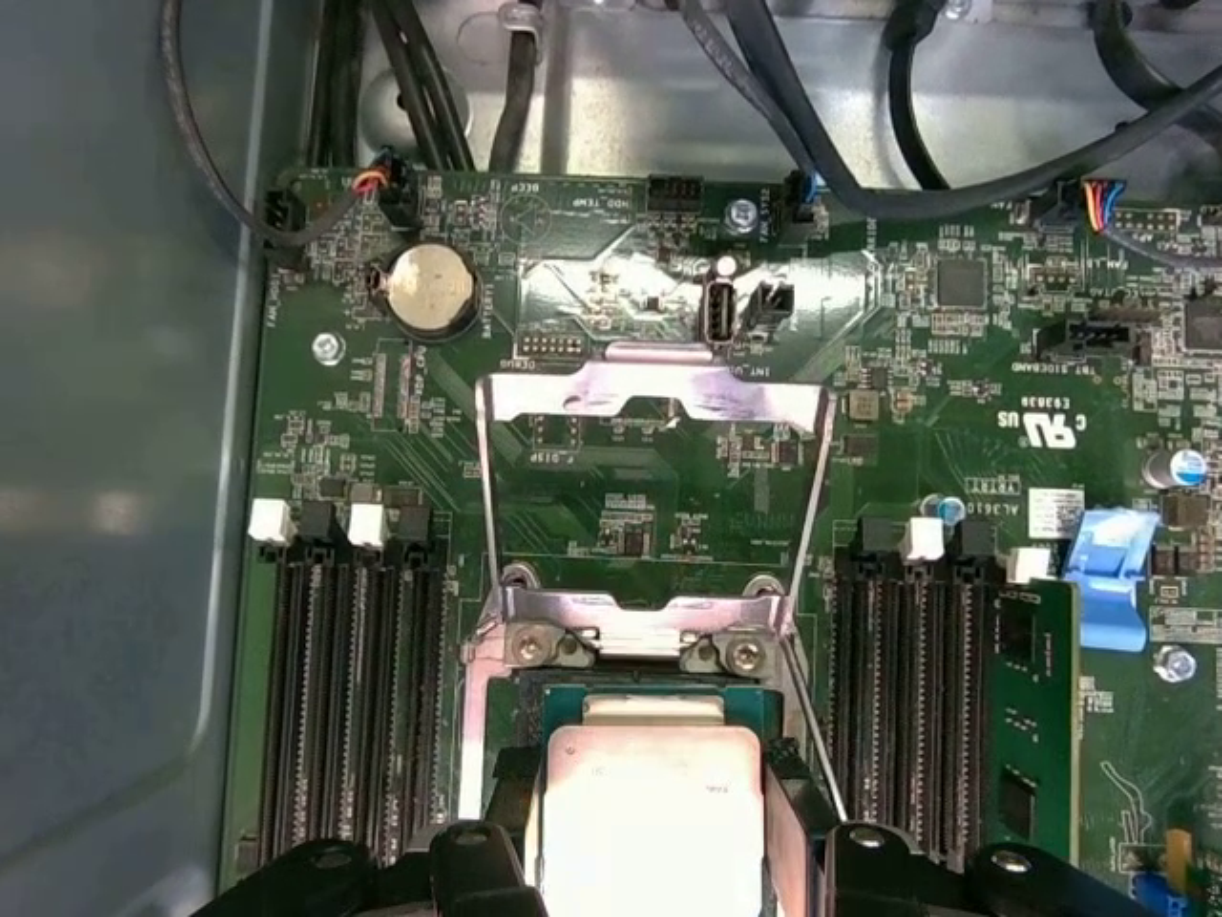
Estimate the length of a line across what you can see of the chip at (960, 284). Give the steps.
True size ≈ 1.2 cm
Opposite edges: (936, 284), (986, 284)
Apparent size = 986 − 936 = 50 px
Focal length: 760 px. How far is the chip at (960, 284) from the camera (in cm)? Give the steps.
Distance = focal length × true size ÷ apparent size = 760 × 1.2 ÷ 50 = 18.2 cm
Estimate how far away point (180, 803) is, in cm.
15.3
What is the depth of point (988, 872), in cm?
9.8
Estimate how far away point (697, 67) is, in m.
0.20
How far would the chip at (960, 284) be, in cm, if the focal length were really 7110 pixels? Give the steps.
Distance = focal length × true size ÷ apparent size = 7110 × 1.2 ÷ 50 = 170.6 cm
